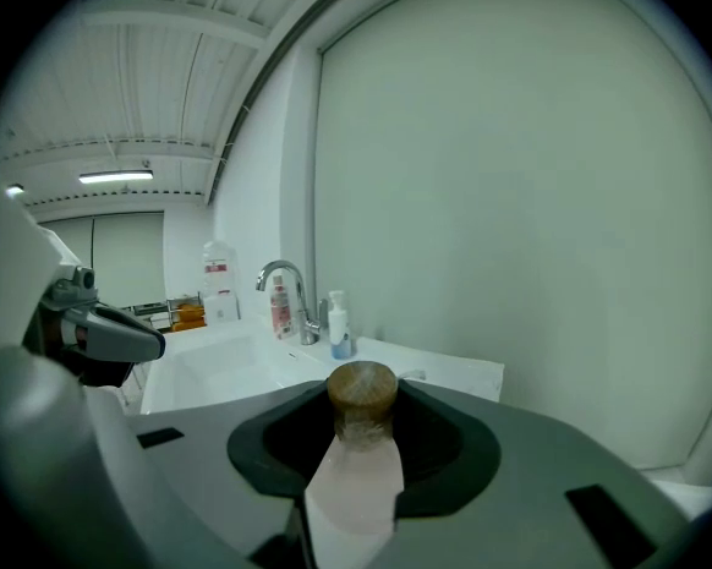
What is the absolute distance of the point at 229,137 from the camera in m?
1.729

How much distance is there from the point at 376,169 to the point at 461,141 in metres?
0.289

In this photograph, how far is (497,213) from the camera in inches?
13.87

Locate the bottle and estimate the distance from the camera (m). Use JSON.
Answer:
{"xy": [339, 327], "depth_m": 0.423}

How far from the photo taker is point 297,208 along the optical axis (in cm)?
79.2

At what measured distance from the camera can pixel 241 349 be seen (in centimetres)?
63.9

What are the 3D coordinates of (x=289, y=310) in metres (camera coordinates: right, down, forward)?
(-0.228, 0.087, 0.611)

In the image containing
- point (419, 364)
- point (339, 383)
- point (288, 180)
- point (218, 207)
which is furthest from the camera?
point (218, 207)

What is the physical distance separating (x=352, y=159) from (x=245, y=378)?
0.898 m

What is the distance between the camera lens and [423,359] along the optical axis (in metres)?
0.351

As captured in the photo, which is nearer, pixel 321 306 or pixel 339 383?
pixel 339 383

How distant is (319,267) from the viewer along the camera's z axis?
2.680 ft

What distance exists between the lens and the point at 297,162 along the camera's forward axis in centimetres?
77.6

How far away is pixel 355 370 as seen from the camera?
0.094m

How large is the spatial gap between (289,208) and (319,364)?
2.168 feet

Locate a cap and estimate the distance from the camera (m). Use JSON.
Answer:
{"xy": [361, 392], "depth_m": 0.082}

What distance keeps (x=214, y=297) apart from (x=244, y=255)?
1.833 feet

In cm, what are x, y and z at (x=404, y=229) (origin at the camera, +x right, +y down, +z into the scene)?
(14.2, -16.3, 52.4)

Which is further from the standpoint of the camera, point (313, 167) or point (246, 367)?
point (313, 167)
